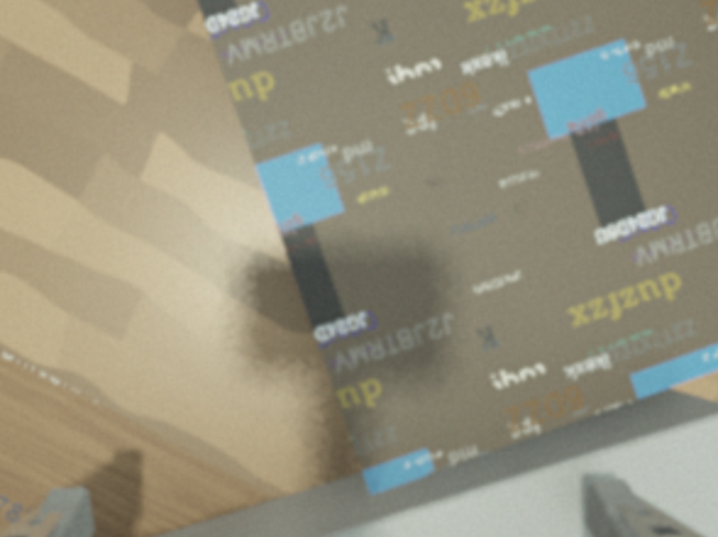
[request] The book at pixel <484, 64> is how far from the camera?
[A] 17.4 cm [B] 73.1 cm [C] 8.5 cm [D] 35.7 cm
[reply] A
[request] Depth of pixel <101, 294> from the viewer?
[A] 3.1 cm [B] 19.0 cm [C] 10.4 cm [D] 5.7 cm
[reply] B
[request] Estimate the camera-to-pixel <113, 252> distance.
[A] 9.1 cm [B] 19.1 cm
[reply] B
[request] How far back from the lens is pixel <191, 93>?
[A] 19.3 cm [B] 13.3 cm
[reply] A
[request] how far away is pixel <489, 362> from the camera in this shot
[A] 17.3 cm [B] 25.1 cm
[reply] A
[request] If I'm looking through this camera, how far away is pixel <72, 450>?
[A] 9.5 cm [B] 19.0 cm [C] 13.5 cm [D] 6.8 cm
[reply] B
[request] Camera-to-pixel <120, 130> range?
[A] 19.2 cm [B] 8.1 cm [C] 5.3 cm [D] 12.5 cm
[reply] A
